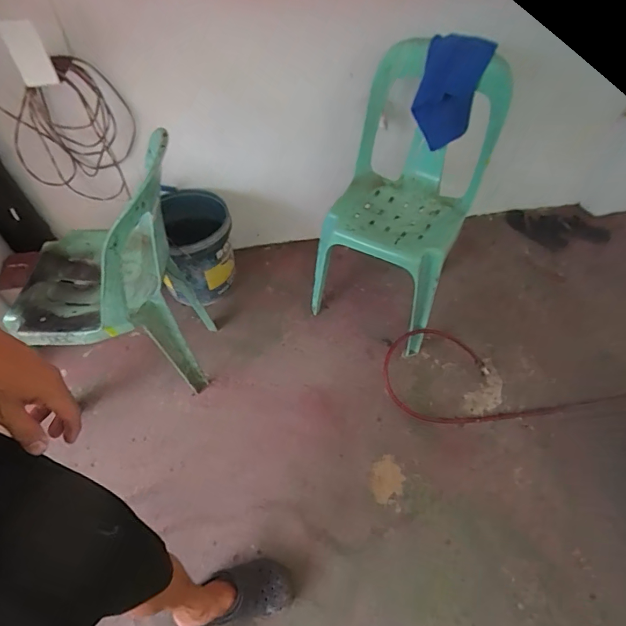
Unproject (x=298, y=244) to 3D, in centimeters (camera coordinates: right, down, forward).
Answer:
(-6.3, -29.4, 182.5)

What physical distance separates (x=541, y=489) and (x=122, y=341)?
1461 millimetres

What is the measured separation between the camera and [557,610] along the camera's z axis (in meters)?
1.038

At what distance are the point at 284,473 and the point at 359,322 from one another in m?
0.588

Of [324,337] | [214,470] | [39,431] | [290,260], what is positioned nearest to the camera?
[39,431]

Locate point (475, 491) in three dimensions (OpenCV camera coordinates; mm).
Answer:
(457, 501, 1204)

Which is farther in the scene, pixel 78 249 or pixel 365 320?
pixel 365 320

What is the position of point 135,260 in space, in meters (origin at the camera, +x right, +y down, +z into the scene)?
(-0.526, -0.155, 1.271)

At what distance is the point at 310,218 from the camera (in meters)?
1.785

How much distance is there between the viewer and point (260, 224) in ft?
5.979

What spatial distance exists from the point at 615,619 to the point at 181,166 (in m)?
2.030

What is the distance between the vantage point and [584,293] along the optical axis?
5.608 ft

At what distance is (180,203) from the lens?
1.615 m

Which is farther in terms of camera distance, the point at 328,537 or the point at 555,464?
the point at 555,464

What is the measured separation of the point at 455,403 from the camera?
1370 mm

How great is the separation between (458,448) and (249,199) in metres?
1.232

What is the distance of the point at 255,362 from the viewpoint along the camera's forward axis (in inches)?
58.52

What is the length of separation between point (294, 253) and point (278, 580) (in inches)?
47.21

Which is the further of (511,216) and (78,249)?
(511,216)

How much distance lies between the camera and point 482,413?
1364 mm

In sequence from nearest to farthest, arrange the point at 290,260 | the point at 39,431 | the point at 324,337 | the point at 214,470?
the point at 39,431 < the point at 214,470 < the point at 324,337 < the point at 290,260

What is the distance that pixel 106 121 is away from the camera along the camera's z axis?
135.5 cm

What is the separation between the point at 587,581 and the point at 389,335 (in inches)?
33.14
